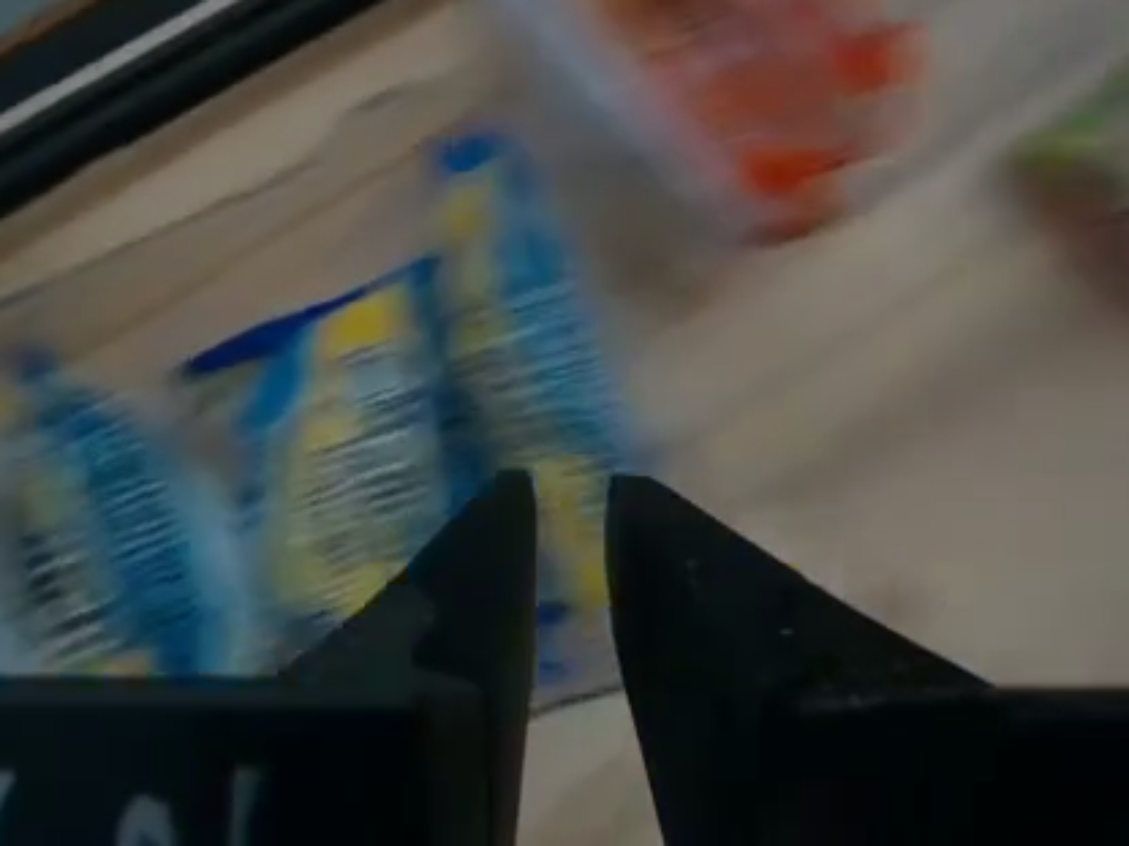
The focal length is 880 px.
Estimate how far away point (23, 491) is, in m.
0.231
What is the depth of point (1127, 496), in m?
0.320
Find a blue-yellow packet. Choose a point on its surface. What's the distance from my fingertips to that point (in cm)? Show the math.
Where the fingertips would meet: pixel (582, 518), depth ~ 11.0 cm
Blue-yellow packet: pixel (529, 368), depth ~ 23.5 cm
Forward = object depth - fingertip depth = 23.5 - 11.0 = 12.5 cm
Right of the fingertips ~ -0.3 cm
Down from the fingertips ~ -1.8 cm
Straight-line distance = sqrt(forward**2 + right**2 + down**2) = sqrt(12.5**2 + (-0.3)**2 + (-1.8)**2) = 12.6 cm
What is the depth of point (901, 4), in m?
0.365
